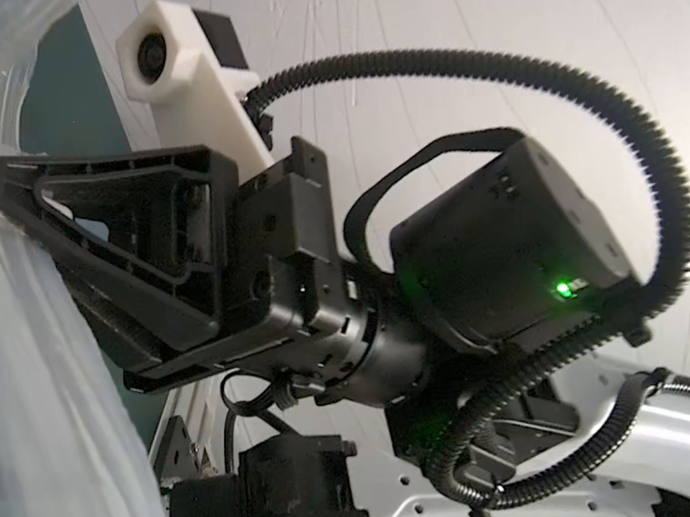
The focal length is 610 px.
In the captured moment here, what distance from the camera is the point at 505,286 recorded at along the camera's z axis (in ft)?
0.801

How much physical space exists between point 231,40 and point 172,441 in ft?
1.232

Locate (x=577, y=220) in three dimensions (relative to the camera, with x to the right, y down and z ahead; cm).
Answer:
(7.2, -1.1, 23.8)

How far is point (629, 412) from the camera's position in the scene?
33.0cm

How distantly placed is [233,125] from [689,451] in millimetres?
296

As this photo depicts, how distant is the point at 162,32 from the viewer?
229 mm

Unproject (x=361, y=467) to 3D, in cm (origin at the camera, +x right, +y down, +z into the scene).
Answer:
(0.8, 13.9, 45.0)

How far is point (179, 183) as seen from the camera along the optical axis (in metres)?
0.205

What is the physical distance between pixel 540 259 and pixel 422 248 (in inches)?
1.61

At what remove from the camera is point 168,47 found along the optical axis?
0.227 m

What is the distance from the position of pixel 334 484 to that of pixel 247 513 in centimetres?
6.9

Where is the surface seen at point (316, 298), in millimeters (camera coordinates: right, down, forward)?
(-10, 12, 196)

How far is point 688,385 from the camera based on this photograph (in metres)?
0.384

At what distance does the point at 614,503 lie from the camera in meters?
0.459

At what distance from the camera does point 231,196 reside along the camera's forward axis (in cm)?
21.6

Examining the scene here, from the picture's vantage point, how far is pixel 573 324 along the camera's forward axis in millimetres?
250
